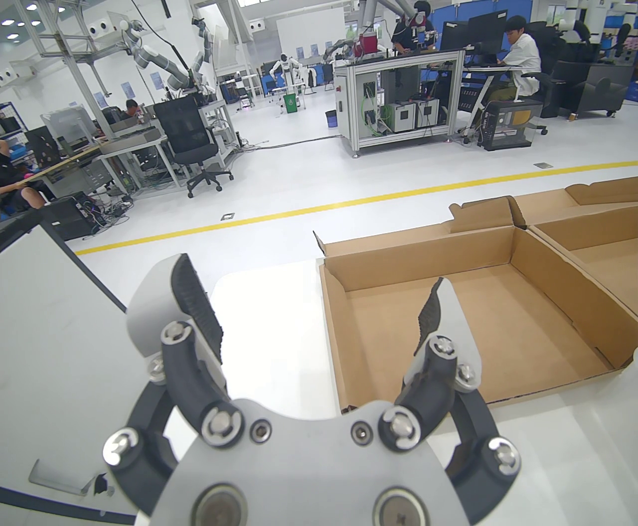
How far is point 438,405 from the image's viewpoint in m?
0.07

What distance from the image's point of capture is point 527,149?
7.922ft

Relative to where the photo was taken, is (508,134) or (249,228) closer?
(249,228)

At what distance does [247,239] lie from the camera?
2.03 meters

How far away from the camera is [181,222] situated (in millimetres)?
2527

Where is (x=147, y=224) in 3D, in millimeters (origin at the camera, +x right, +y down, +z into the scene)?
(-1872, -483, 2668)

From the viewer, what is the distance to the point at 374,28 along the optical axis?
8.320ft

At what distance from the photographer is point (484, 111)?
8.108 ft

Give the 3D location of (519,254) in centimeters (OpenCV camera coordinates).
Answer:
(33.2, -2.0, 36.6)

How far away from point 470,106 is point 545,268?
3580 mm

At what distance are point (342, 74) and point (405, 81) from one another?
96.8 cm

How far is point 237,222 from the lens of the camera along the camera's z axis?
2.29 metres

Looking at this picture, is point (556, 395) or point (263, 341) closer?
point (556, 395)

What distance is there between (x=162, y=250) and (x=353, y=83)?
8.669 ft

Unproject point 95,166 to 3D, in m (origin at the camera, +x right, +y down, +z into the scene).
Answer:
(-3.105, -1.438, 3.233)

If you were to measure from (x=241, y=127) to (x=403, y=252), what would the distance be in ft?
19.39

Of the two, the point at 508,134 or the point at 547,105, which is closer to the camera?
the point at 508,134

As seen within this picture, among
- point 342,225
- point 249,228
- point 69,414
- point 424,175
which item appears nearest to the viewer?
point 69,414

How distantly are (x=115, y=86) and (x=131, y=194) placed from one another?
2.10 m

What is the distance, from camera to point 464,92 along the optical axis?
287.2cm

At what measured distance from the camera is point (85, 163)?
10.028 feet

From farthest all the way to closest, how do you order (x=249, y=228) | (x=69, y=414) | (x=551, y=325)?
(x=249, y=228) > (x=69, y=414) > (x=551, y=325)

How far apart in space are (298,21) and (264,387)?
23.501 feet
